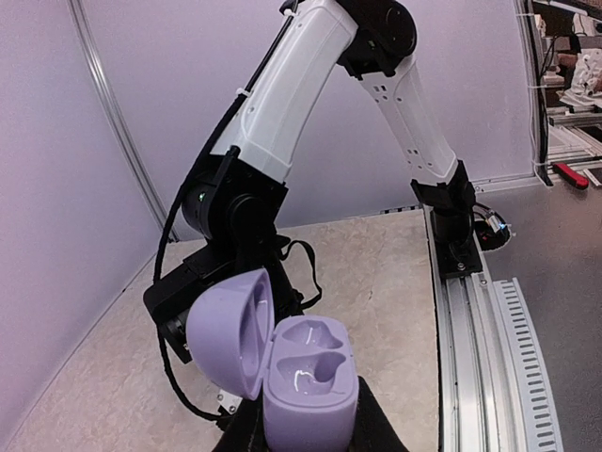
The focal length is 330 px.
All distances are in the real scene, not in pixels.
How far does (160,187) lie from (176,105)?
25.9 cm

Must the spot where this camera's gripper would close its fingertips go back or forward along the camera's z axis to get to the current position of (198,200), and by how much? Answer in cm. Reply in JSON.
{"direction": "forward", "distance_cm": 16.0}

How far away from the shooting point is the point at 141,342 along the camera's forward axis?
1.816ft

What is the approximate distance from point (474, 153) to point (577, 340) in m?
0.47

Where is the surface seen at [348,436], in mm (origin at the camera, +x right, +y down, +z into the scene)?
(10, 47, 63)

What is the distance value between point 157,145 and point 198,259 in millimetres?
687

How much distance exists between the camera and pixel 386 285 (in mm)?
509

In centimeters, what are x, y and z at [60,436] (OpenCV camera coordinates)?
(-40.7, 35.2, 37.4)

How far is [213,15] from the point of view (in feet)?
2.03

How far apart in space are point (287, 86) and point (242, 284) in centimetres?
20.9

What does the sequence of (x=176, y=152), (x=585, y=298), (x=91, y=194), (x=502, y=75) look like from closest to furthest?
(x=585, y=298) < (x=502, y=75) < (x=91, y=194) < (x=176, y=152)

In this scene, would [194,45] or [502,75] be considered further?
[194,45]

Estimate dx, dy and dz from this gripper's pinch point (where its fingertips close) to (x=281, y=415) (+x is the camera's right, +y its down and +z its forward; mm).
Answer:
(-5, -13, -35)

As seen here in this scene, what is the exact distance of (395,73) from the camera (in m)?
0.34

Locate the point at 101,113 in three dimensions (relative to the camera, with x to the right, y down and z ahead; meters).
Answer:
(-0.552, -0.311, 0.761)

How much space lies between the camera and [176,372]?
0.47m

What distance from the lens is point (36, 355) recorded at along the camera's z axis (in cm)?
50.7

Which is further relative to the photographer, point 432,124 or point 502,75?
point 502,75

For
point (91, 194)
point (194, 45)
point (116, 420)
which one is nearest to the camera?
point (116, 420)

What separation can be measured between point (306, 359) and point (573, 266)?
515mm

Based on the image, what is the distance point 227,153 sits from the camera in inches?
9.47

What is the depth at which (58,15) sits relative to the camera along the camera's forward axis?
23.20 inches

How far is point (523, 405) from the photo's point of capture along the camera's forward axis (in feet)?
0.86

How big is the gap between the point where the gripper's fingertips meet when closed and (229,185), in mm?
175

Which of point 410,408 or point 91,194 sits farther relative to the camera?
point 91,194

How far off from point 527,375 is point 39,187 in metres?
0.93

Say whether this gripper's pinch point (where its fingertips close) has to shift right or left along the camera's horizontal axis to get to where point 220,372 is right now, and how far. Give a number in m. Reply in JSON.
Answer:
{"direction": "left", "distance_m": 0.018}
